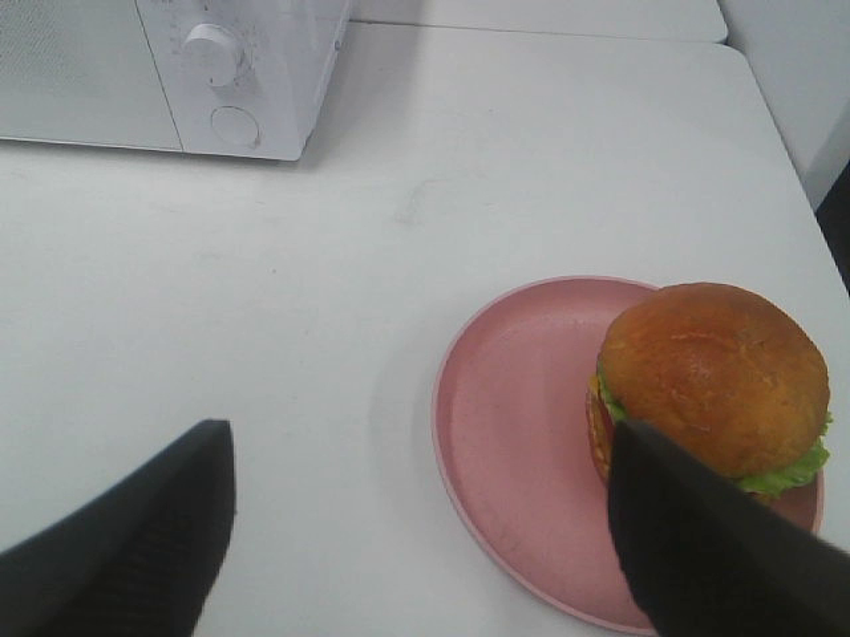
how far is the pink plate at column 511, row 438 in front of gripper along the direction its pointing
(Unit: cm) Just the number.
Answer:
22.2
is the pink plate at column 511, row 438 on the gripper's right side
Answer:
Yes
